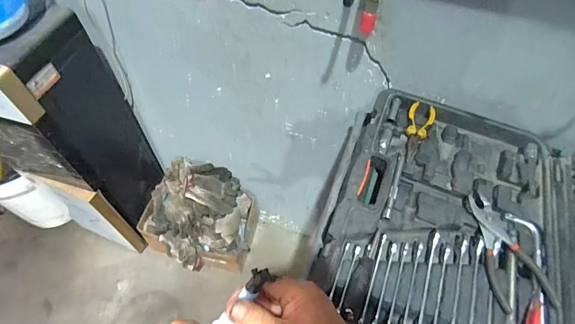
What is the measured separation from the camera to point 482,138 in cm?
75.2

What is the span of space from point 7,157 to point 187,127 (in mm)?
557

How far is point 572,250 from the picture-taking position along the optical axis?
57.2 cm

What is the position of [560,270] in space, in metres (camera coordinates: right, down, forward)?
(0.435, 0.173, 0.553)

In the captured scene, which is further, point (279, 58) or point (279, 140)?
point (279, 140)

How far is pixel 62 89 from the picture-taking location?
2.906 feet

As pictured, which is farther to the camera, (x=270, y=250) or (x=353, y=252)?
(x=270, y=250)

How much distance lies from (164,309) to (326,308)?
1341 mm

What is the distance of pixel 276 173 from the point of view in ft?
4.242

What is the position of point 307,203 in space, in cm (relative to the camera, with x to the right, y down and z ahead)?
(7.9, 16.3, 137.3)

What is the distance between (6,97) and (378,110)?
0.815 metres

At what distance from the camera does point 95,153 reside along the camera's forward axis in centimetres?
106.9

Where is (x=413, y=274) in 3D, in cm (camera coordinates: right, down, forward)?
(20.0, 17.9, 55.3)

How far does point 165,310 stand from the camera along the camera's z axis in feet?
4.699

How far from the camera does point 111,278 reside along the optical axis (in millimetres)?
1443

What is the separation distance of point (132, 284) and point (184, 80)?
0.939 meters

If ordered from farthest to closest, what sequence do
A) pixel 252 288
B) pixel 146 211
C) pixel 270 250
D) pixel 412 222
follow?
1. pixel 270 250
2. pixel 146 211
3. pixel 412 222
4. pixel 252 288

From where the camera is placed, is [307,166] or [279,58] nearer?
[279,58]

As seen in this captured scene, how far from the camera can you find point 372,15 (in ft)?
2.114

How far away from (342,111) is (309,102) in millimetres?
90

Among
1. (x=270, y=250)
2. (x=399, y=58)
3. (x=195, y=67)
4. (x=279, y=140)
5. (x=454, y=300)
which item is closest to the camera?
(x=454, y=300)

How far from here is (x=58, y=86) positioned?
0.874 m

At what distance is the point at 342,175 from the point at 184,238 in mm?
803
